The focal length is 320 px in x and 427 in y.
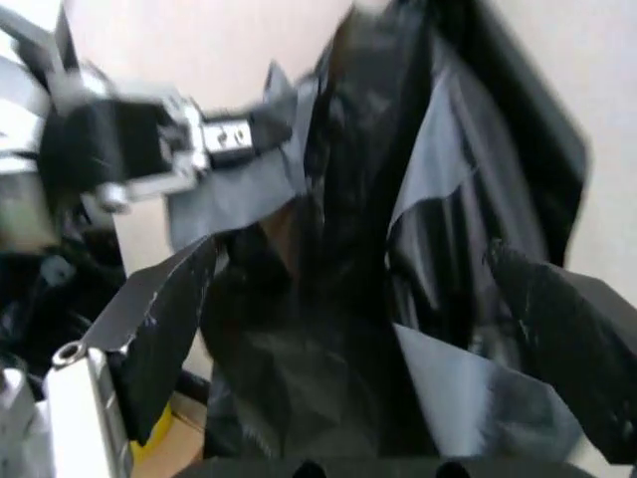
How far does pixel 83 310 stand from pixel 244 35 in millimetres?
571

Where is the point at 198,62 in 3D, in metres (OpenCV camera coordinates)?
(-0.161, -0.186, 0.449)

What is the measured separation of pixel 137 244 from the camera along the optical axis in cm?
64.5

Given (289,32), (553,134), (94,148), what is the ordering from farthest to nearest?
(289,32)
(553,134)
(94,148)

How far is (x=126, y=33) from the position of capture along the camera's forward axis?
1.610 ft

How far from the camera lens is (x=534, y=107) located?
246mm

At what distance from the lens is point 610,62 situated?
0.26 meters

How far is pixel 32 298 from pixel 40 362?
111 millimetres

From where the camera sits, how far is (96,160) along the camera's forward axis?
0.12m

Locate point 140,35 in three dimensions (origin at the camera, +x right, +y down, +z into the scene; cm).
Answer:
(-26.0, -23.0, 48.0)

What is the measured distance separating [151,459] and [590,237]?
653 mm

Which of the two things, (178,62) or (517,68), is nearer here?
(517,68)

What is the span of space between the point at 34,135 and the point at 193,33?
0.37 m

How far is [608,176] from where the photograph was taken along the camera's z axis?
0.28 meters

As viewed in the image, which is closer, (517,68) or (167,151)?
(167,151)

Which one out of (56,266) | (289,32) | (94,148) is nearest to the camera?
(94,148)

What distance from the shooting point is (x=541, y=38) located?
10.89 inches

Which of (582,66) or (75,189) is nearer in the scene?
(75,189)

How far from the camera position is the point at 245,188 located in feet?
0.58

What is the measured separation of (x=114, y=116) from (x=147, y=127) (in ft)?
0.04

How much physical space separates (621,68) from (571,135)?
0.08 metres

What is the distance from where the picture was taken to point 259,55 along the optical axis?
0.40 metres

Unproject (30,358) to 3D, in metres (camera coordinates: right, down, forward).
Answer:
(-0.523, 0.163, 0.589)
